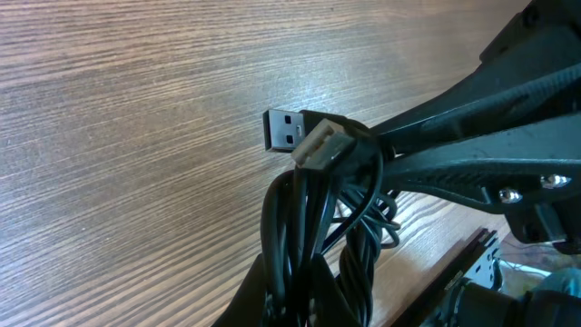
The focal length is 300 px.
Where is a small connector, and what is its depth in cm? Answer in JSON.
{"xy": [328, 141], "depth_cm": 10.2}
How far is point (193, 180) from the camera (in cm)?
21.8
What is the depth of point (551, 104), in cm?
10.3
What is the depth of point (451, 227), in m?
0.429
